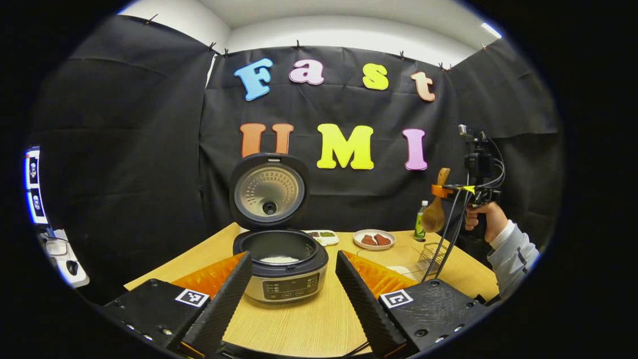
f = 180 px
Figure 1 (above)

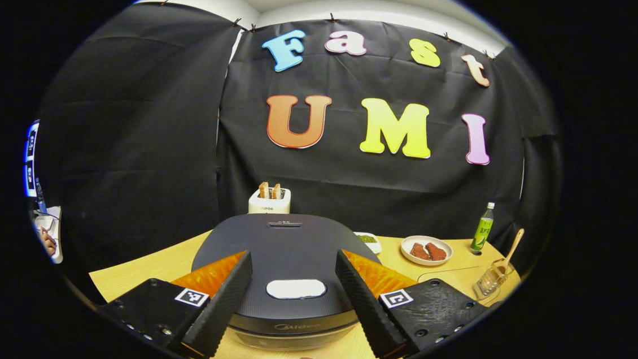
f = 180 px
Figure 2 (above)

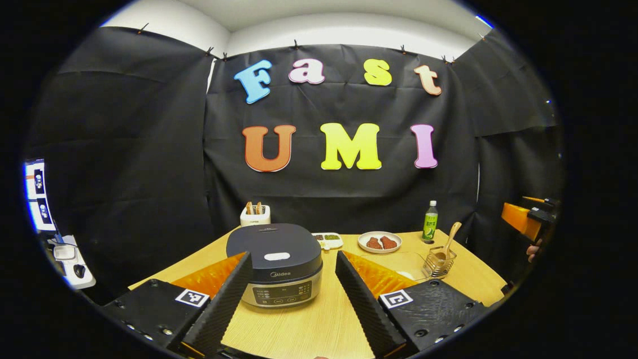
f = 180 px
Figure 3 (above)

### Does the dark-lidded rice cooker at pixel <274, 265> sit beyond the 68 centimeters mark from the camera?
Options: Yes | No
No

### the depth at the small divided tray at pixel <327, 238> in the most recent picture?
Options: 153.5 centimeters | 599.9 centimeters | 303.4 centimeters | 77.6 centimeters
77.6 centimeters

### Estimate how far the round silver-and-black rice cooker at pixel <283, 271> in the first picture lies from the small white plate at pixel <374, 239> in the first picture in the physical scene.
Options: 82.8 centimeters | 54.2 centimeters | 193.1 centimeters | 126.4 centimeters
54.2 centimeters

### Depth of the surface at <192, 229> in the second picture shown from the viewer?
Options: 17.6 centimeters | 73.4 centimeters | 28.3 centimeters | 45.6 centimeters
73.4 centimeters

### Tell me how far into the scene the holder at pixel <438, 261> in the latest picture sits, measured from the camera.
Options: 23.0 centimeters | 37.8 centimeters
37.8 centimeters

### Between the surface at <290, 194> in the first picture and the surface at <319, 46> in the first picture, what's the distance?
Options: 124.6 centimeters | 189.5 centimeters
124.6 centimeters

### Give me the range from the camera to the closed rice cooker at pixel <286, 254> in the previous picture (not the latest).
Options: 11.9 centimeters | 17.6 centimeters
17.6 centimeters

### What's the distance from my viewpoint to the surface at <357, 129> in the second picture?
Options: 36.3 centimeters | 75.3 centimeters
75.3 centimeters

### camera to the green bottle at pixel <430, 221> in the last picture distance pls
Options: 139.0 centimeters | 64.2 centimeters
64.2 centimeters

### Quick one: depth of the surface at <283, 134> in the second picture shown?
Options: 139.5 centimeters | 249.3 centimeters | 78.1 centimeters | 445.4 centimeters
78.1 centimeters

